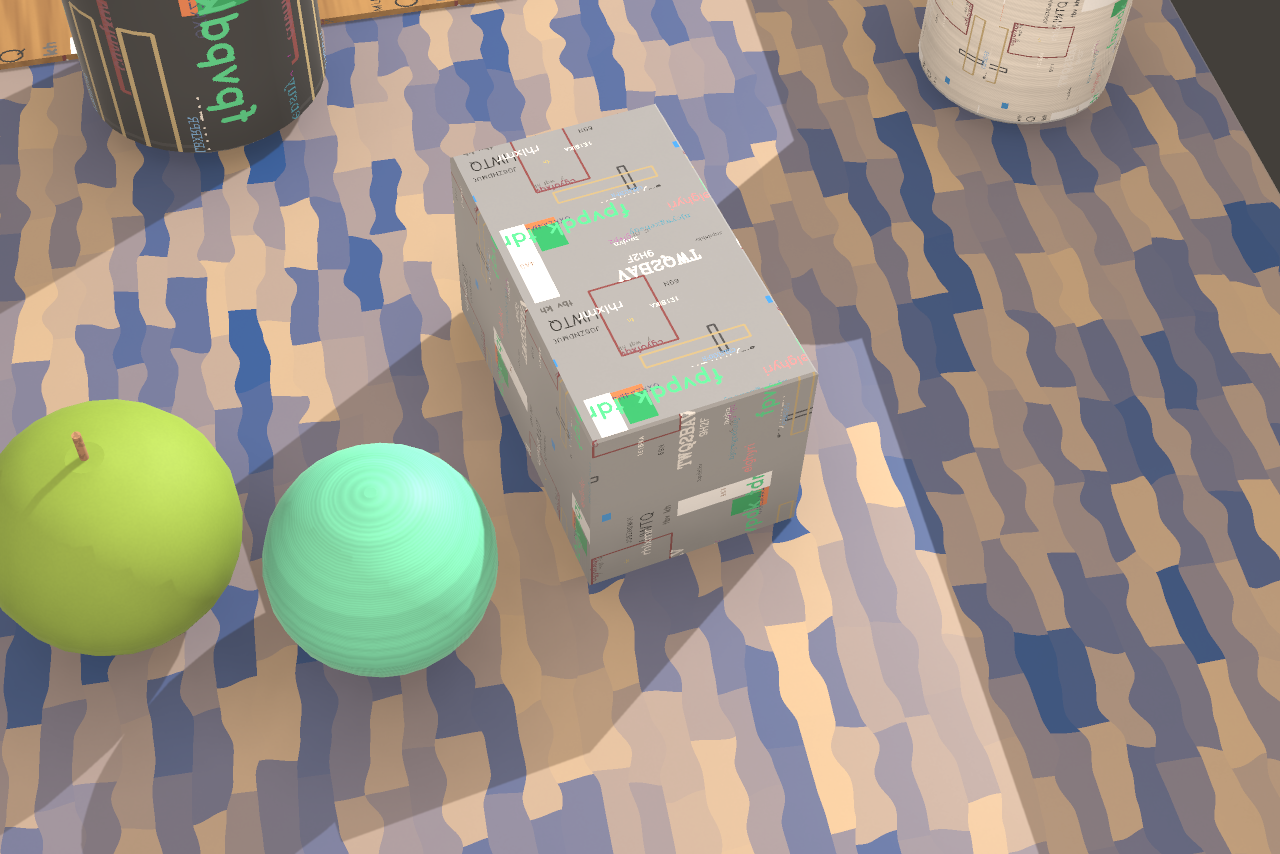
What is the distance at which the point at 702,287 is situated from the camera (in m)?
0.515

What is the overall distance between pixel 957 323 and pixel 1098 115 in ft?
0.410

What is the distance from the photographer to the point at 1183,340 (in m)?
0.604

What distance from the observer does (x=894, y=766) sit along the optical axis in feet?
1.653

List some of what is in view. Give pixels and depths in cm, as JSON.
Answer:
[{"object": "ball", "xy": [380, 560], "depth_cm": 46.9}]

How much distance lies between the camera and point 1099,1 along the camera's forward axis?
0.620 metres

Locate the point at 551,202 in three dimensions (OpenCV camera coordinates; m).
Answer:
(-0.027, -0.068, 0.534)

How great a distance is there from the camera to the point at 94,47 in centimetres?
60.7

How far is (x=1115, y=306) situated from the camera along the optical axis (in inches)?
24.13

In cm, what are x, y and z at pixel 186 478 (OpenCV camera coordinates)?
(-12.5, 1.4, 48.5)

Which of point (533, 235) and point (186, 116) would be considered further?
point (186, 116)

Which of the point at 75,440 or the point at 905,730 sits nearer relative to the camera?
the point at 75,440

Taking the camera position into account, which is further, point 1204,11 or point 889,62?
point 1204,11

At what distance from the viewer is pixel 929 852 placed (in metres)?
0.488

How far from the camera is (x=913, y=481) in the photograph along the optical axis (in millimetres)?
565

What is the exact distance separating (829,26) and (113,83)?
0.905 feet

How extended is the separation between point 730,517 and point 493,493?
0.077 m

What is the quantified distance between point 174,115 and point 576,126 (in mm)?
159
